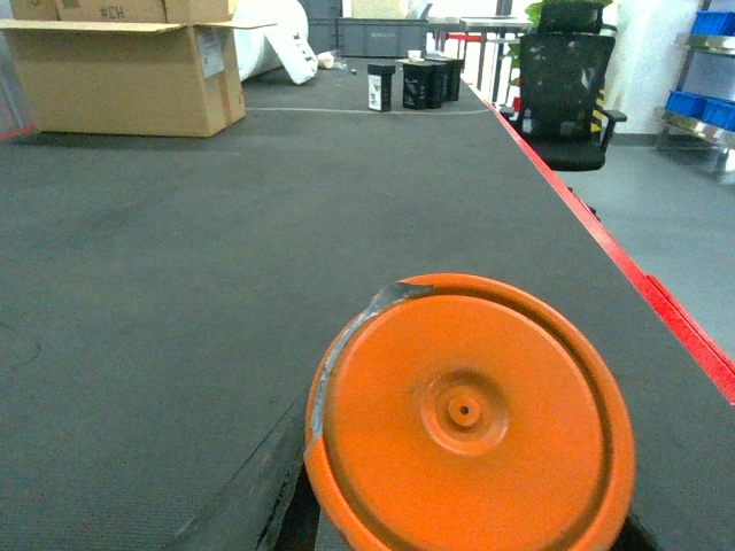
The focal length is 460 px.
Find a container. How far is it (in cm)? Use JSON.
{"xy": [467, 425], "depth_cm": 6.6}
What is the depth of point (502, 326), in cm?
6.8
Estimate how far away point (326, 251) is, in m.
0.636
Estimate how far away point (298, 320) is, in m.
0.496
